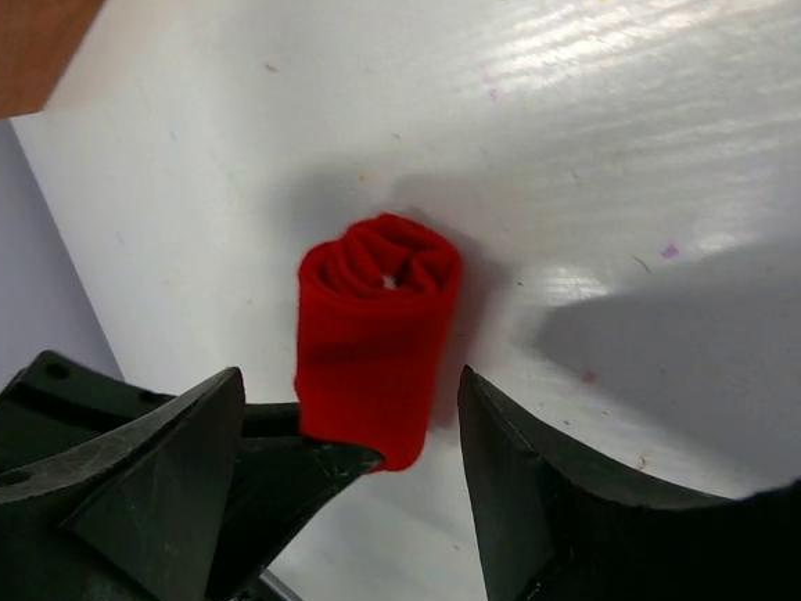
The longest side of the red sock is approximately 74 millimetres.
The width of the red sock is 42 millimetres.
